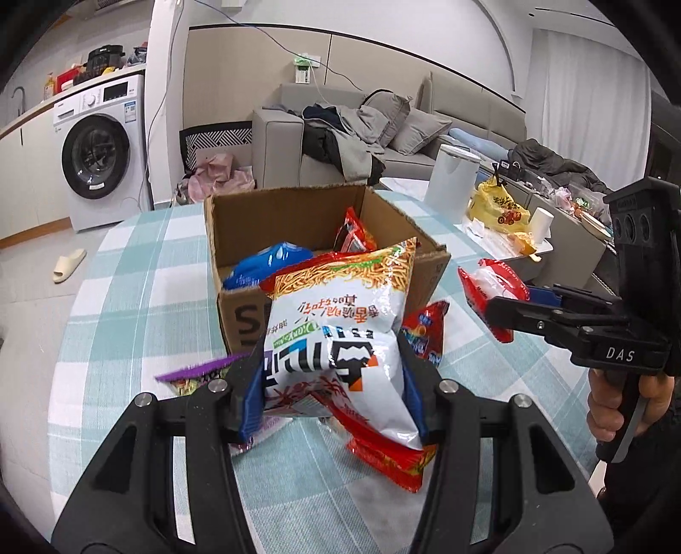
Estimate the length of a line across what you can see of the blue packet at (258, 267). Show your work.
Real size ~ 5.8 cm
Endpoints: (223, 285), (300, 247)
Size in the image = sqrt((300 - 223)**2 + (285 - 247)**2) = 86 px
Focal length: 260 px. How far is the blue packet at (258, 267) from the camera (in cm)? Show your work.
Depth = focal length * real size / size in the image = 260 * 5.8 / 86 = 17.5 cm
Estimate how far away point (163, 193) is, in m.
1.249
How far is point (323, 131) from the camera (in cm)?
121.9
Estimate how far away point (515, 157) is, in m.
1.695
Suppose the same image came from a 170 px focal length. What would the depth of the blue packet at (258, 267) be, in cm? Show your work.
Depth = focal length * real size / size in the image = 170 * 5.8 / 86 = 11.5 cm
